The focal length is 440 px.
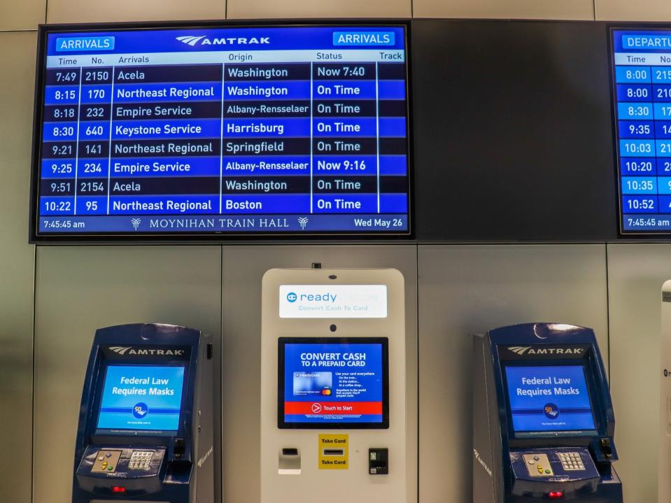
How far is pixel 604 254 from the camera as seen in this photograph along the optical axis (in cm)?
263

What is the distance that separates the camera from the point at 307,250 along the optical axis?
2.62 metres

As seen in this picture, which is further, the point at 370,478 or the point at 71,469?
the point at 71,469

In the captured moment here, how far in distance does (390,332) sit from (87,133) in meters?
2.04

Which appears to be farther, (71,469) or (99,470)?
(71,469)

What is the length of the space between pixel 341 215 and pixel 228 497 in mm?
1777

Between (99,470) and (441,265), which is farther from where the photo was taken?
(441,265)

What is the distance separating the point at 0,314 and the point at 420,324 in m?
2.56

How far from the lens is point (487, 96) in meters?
2.46

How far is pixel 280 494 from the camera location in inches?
77.9

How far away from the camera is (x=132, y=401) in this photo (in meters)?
2.12

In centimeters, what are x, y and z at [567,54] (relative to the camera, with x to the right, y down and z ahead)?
(133, -112, 249)

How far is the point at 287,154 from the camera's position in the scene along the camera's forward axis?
96.2 inches

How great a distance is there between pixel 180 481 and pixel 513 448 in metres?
1.53

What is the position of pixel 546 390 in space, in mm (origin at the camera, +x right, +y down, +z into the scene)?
(1016, 668, 2102)

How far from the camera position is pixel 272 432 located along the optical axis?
6.53ft

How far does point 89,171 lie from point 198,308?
99 cm

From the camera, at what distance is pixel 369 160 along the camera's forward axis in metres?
2.43

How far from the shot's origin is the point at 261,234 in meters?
2.39

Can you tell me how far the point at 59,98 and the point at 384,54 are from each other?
190 cm

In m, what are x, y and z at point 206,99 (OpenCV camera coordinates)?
(-0.73, -0.86, 2.47)
